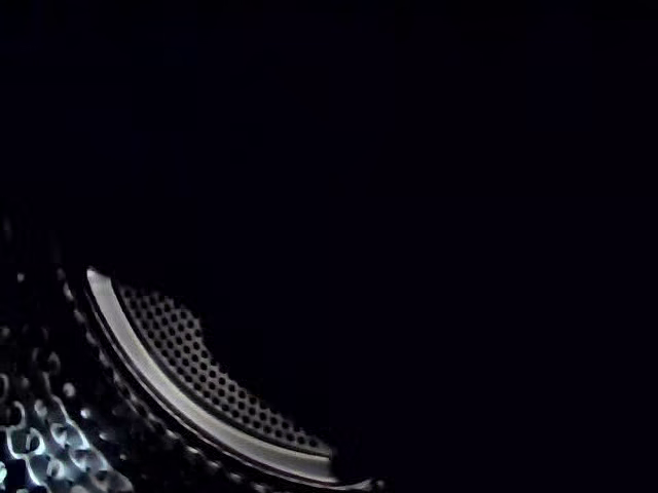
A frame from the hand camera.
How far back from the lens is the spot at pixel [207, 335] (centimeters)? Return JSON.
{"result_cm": 13.3}
